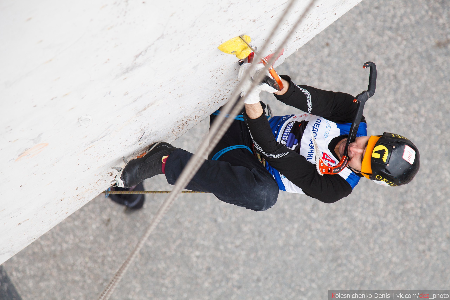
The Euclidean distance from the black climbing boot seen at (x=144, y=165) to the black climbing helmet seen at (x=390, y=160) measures 104 centimeters.
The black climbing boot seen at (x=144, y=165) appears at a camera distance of 142 centimeters.
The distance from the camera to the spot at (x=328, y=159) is 143 centimeters.
